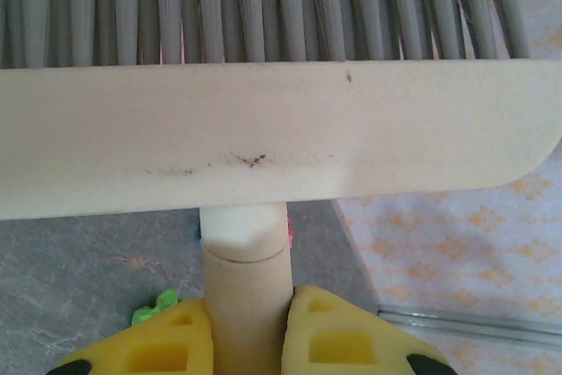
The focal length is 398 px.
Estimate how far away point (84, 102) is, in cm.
6.9
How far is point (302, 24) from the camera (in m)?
0.084
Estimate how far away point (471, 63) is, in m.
0.083
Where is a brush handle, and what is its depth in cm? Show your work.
Location: (244, 302)
Opposite edges: (206, 308), (289, 304)
Apparent size = sqrt((289 - 206)**2 + (308 - 304)**2) = 83 px
Real size ~ 1.8 cm
Distance from the camera = focal length * real size / apparent size = 398 * 1.8 / 83 = 8.6 cm
